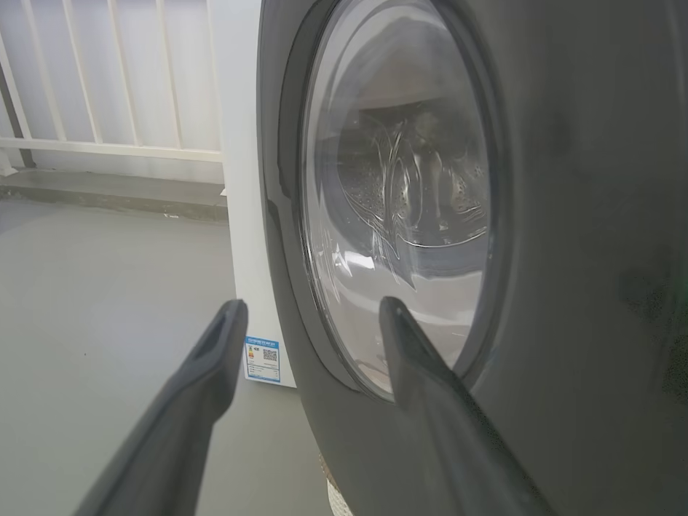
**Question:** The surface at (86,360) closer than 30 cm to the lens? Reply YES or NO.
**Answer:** NO

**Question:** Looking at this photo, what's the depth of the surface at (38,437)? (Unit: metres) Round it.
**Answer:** 0.57 m

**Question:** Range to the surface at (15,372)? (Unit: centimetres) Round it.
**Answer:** 68 cm

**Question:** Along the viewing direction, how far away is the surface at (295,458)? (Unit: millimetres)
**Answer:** 611 mm

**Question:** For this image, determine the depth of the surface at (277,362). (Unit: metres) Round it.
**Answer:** 0.76 m

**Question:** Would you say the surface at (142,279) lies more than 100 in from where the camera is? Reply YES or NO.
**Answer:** NO

